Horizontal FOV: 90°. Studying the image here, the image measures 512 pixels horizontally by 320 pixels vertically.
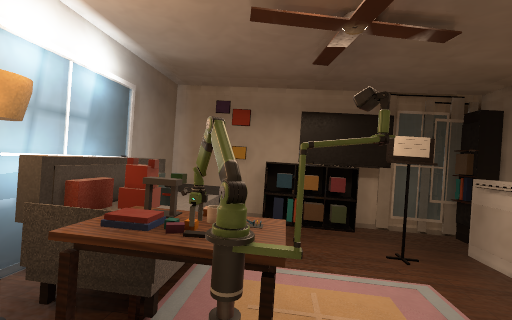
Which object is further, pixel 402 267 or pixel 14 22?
pixel 402 267

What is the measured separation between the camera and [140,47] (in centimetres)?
368.9

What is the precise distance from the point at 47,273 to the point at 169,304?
0.888m

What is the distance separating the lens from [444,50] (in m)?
3.151

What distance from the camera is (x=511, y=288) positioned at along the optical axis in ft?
9.068

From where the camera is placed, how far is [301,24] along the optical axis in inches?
98.59

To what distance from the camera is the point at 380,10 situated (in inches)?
86.47

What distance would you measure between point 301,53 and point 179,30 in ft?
5.289

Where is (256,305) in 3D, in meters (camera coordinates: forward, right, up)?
(2.063, 0.004, -1.173)

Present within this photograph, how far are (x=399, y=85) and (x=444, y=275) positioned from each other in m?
3.139

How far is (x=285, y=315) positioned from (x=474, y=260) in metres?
3.278

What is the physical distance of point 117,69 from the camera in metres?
3.582

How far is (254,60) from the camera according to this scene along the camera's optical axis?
12.739 feet

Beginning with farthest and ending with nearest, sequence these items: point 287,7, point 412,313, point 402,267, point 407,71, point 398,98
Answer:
point 398,98 → point 407,71 → point 402,267 → point 287,7 → point 412,313

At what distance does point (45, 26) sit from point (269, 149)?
3788 mm

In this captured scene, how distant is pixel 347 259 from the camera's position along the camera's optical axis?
3.289m

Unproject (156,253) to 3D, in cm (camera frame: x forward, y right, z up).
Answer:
(120.3, -46.8, -44.0)

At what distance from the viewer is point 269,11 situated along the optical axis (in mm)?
2323

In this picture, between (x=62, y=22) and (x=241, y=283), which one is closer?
(x=241, y=283)

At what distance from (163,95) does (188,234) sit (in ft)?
14.020

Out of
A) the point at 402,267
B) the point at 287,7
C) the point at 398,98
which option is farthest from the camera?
the point at 398,98

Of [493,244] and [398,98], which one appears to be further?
[398,98]

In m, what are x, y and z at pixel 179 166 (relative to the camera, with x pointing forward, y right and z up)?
(5.501, -1.645, -0.140)
